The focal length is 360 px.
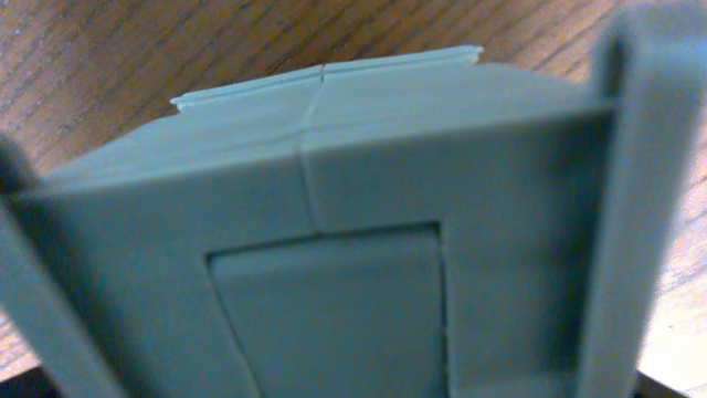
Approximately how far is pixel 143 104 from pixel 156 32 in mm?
16

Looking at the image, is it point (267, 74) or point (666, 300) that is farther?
point (666, 300)

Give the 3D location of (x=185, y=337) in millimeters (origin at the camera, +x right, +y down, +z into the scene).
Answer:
(-23, 19, 49)

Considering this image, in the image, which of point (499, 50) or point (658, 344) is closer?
point (499, 50)

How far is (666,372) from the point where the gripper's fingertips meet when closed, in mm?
116

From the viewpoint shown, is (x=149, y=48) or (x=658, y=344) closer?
(x=149, y=48)

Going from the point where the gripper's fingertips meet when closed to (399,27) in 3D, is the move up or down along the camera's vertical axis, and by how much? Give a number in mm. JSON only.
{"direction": "up", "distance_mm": 71}

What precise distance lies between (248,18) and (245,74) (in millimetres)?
11

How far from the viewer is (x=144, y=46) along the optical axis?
0.249ft

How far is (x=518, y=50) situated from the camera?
7.7 cm

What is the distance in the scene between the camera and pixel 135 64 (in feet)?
0.254

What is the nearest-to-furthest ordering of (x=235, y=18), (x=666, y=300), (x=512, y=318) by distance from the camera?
(x=512, y=318), (x=235, y=18), (x=666, y=300)

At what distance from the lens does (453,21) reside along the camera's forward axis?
0.075 metres

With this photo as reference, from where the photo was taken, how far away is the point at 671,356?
119 millimetres

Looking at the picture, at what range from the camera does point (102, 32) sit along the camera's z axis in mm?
75

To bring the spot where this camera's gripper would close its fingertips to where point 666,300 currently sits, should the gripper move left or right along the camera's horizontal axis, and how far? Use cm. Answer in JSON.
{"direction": "right", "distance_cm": 9.7}

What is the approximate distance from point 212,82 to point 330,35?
0.028m

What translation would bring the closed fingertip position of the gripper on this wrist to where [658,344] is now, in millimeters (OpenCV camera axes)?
(102, 13, 22)

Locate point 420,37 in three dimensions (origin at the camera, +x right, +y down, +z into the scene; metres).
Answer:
(0.015, -0.034, 0.076)

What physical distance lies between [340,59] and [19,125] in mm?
76

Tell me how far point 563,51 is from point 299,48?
5.8cm

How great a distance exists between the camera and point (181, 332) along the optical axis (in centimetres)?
4.9

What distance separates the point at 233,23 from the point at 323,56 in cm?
2.0

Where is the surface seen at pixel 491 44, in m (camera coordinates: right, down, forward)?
(0.030, -0.033, 0.077)

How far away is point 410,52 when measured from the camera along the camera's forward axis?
0.077 m

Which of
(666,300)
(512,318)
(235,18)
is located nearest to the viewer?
(512,318)

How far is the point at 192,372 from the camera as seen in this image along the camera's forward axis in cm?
5.1
